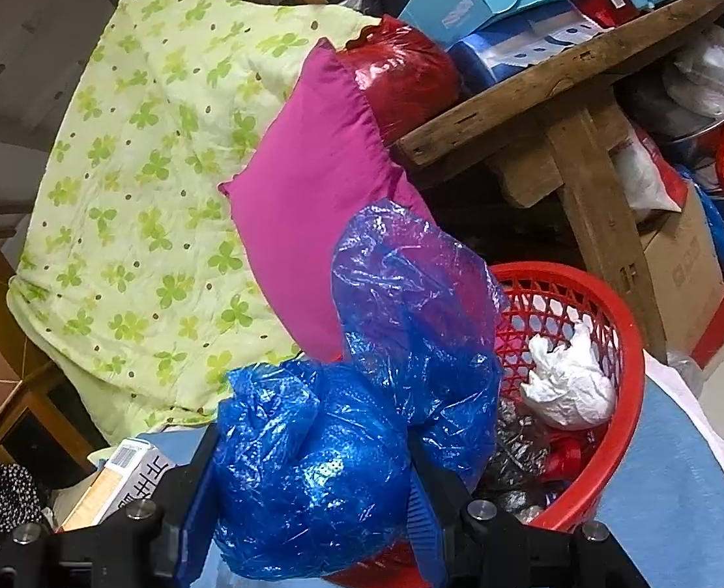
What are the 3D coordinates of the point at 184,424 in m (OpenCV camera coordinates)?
(-0.431, 0.321, 0.878)

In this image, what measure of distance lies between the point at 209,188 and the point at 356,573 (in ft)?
3.696

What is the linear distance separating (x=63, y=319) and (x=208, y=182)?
0.673 metres

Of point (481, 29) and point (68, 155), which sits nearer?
point (481, 29)

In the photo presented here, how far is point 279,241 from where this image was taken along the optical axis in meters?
0.480

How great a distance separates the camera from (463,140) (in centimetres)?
40.0

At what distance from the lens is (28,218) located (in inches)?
122.70

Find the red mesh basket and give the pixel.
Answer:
(619, 323)

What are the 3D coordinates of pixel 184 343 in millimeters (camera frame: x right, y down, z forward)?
(-515, 141, 1079)

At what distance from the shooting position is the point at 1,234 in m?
2.879

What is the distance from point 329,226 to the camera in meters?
0.403

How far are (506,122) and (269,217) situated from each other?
1.043ft

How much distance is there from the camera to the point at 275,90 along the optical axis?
0.668m

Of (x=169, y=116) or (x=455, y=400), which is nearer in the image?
(x=455, y=400)

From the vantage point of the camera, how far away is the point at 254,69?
678mm

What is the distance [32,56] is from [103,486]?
3.309 meters

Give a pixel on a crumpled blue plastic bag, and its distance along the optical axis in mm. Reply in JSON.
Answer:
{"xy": [345, 441], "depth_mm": 94}

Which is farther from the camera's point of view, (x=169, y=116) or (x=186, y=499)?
(x=169, y=116)

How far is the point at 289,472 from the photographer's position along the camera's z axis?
8.7cm
